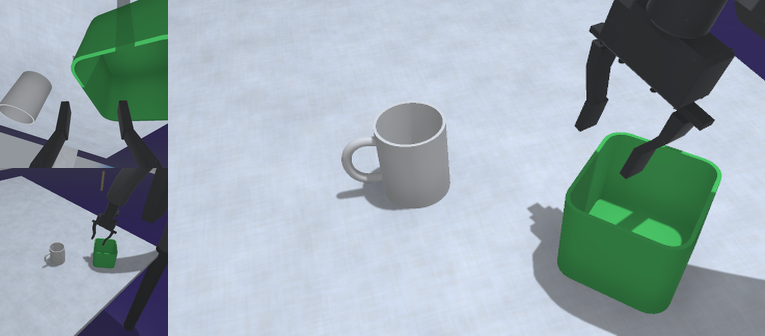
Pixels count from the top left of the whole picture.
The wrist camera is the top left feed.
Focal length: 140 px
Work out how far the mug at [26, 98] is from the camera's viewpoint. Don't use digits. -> eleven inches
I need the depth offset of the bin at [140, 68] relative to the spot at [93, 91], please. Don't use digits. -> two inches
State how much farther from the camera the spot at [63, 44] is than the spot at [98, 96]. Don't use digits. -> two inches
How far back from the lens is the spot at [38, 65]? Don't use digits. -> eleven inches
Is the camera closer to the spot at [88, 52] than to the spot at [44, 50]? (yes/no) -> yes
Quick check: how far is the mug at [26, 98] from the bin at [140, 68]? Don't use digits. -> eight inches
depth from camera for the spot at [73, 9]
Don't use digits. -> seven inches
